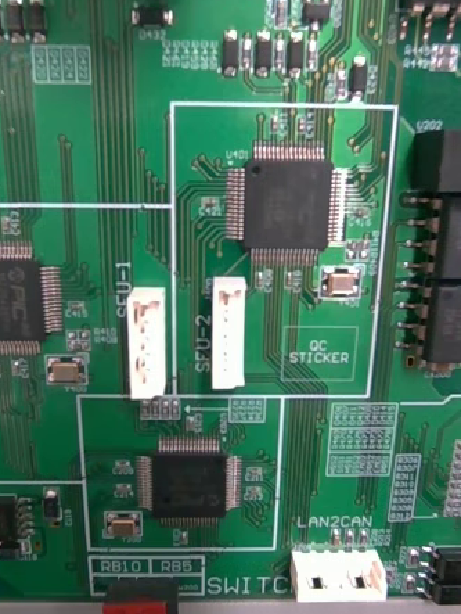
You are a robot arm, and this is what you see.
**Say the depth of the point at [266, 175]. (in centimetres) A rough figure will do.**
roughly 6 centimetres

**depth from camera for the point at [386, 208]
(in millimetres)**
roughly 65 millimetres

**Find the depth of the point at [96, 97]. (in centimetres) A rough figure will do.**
roughly 6 centimetres

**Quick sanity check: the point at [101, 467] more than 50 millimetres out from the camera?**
yes

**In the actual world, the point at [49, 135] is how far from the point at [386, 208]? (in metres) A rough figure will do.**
roughly 0.04 metres

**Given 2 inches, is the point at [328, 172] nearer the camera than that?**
no

